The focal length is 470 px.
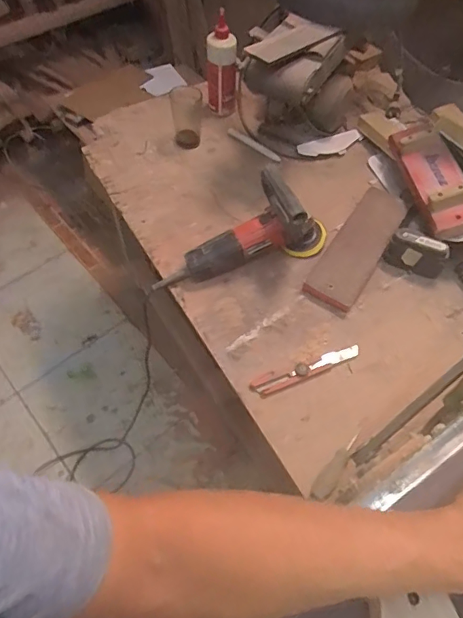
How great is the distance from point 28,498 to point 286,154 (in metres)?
0.940

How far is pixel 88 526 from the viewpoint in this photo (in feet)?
0.921

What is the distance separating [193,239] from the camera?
3.017 feet

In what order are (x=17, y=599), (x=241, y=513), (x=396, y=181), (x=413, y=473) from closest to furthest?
1. (x=17, y=599)
2. (x=241, y=513)
3. (x=413, y=473)
4. (x=396, y=181)

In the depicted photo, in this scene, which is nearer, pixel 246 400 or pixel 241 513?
pixel 241 513

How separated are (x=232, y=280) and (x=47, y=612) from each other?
640 mm

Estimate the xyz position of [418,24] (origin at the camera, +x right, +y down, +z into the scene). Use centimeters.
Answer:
(49.6, -75.4, 114.9)

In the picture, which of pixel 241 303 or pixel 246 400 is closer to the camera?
pixel 246 400

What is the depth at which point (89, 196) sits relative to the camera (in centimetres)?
187.3

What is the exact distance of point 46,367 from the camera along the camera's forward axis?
1543mm

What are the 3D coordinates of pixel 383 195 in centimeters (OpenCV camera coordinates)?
(31.5, -23.4, 93.0)

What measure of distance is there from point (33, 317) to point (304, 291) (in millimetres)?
1096

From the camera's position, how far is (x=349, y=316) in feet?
2.702

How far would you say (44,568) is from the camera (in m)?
0.255

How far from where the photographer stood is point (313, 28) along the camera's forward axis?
80.8 centimetres

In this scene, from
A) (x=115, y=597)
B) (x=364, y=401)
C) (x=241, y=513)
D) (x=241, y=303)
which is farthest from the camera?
(x=241, y=303)

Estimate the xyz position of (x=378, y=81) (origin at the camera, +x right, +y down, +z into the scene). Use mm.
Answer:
(404, -625, 1214)

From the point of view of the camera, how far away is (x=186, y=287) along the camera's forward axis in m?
0.862

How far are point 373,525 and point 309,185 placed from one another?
72.9cm

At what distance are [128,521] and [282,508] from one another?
0.341ft

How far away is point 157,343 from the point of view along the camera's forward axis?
1.472m

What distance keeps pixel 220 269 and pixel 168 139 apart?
16.24 inches
